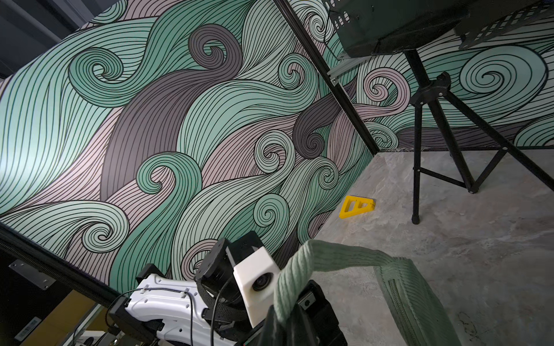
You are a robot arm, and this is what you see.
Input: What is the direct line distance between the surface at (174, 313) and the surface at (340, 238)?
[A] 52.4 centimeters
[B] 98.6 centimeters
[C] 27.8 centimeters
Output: A
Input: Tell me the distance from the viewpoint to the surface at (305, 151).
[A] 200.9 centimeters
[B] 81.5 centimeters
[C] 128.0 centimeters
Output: B
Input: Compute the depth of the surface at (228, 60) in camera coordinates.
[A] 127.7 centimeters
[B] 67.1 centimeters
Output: B
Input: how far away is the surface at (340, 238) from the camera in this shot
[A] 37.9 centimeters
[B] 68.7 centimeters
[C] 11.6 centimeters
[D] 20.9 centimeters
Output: B
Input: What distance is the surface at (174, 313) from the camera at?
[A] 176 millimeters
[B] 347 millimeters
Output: B
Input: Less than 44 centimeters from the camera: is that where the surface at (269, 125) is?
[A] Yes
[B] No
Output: B
